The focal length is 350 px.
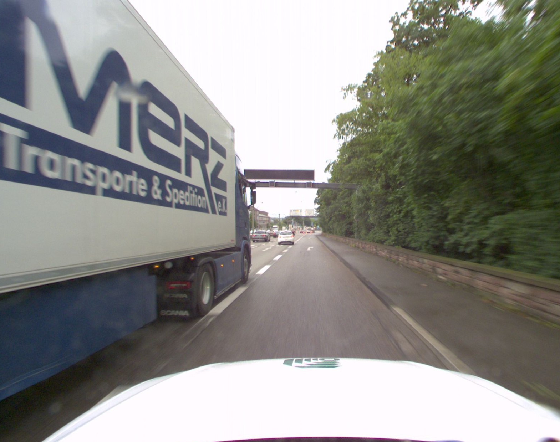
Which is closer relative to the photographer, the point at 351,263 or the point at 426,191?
the point at 426,191

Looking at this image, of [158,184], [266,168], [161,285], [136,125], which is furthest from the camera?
[266,168]

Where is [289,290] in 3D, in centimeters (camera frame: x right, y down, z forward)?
(27, 174, 873)

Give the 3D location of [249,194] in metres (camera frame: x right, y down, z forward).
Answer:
(-0.87, -0.76, 10.29)

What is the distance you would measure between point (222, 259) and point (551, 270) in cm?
612

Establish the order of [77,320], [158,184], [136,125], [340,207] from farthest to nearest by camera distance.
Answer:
1. [340,207]
2. [158,184]
3. [136,125]
4. [77,320]

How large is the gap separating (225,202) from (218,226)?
70 cm

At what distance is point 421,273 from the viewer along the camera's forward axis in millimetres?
10494

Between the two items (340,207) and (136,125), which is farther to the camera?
(340,207)

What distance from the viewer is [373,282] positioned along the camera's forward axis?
9.26m

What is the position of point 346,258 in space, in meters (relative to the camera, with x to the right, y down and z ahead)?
(3.36, 1.87, 17.08)

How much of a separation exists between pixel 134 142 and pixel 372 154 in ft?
51.3

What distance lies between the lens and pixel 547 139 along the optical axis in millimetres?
5306

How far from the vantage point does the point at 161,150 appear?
4.60 m

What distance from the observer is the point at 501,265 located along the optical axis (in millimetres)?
7847

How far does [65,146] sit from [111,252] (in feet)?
3.56

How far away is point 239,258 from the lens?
948cm

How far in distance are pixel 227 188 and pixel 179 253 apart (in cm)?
289

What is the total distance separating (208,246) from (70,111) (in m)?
3.85

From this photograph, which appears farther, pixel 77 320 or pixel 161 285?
pixel 161 285

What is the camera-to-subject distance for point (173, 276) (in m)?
5.23

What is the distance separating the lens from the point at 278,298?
7.71 meters

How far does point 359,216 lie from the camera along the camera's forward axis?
25.7m
